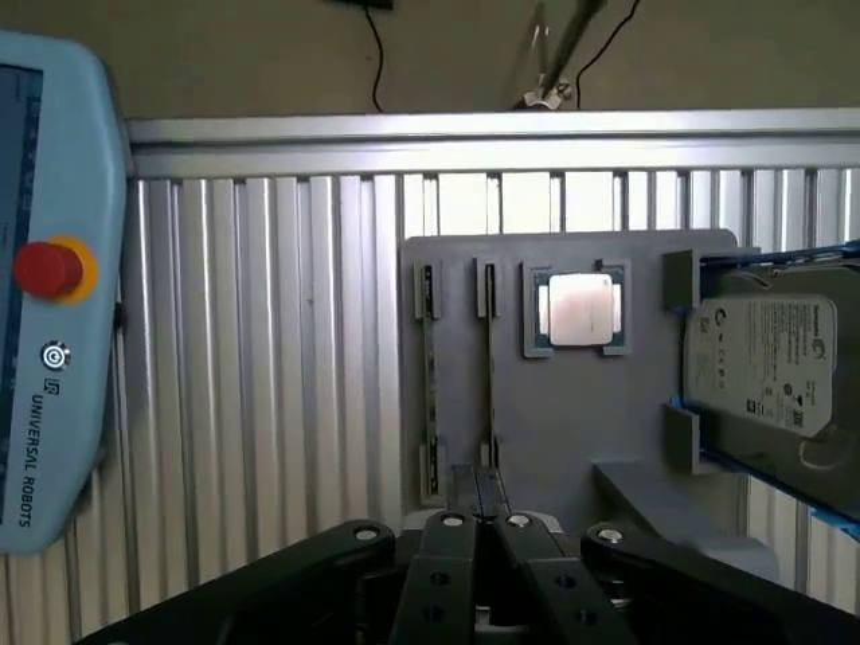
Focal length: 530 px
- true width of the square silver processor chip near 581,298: 4.3 centimetres
